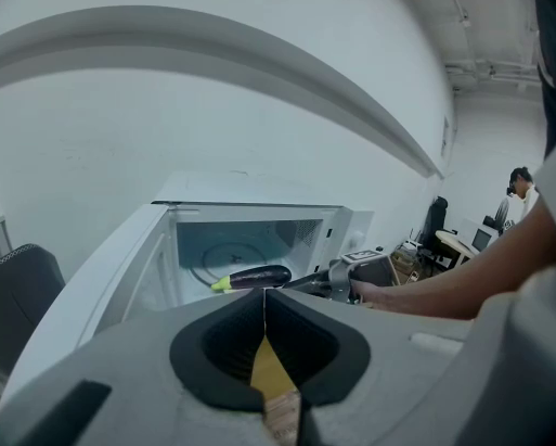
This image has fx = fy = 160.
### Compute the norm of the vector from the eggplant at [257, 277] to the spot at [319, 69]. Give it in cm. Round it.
78 centimeters

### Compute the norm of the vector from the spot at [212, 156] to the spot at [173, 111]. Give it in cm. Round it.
22 centimeters

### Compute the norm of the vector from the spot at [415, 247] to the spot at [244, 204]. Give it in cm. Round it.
253 centimeters

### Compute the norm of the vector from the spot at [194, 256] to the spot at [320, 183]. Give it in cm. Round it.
72 centimeters

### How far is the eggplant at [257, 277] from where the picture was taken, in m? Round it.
0.33 meters

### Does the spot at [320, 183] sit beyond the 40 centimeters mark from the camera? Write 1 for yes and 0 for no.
1

